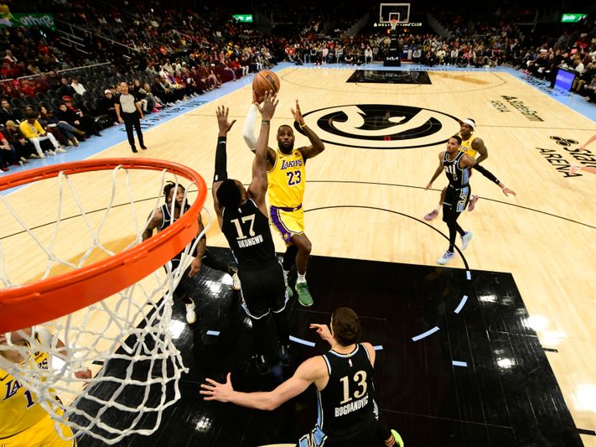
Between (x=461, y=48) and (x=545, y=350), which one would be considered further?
(x=461, y=48)

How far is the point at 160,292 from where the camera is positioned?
4.34 meters

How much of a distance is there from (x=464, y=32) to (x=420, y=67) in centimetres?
978

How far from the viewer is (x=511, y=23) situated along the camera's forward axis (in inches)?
1046

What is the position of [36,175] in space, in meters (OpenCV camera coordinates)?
(-1.78, -0.33, 2.63)

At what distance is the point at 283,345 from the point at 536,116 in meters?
11.6

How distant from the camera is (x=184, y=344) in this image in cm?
374

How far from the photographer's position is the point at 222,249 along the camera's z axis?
5261 mm

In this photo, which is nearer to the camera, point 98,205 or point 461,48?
point 98,205

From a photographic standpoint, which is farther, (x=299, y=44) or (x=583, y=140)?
(x=299, y=44)

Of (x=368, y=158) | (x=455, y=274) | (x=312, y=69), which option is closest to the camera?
(x=455, y=274)

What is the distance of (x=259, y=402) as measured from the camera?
80.7 inches

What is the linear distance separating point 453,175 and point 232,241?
9.48 feet

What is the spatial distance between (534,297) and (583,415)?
57.9 inches

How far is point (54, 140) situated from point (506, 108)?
12993 mm

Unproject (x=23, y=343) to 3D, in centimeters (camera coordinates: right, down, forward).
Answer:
(-144, 63, 203)

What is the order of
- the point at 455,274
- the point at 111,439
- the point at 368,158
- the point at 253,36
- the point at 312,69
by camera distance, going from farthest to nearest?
the point at 253,36
the point at 312,69
the point at 368,158
the point at 455,274
the point at 111,439

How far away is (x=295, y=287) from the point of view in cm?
434

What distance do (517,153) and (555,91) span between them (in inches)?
348

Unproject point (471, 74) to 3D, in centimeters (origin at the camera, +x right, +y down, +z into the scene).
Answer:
(878, -754, 1880)

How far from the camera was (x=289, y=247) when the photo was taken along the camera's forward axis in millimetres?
4227

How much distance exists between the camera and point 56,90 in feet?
35.6

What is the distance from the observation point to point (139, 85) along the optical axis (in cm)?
1198
